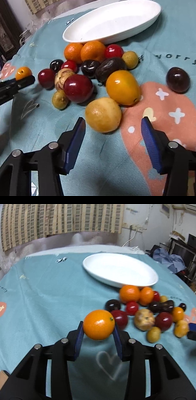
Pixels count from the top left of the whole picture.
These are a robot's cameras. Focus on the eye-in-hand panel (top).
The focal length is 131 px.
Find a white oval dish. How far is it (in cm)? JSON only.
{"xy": [113, 21], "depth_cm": 33.3}
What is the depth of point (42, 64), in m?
0.311
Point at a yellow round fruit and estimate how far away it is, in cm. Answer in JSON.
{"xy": [103, 114], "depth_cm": 12.6}
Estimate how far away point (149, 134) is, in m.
0.091
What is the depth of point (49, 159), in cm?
5.9
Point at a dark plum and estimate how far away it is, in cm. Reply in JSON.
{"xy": [178, 80], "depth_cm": 13.3}
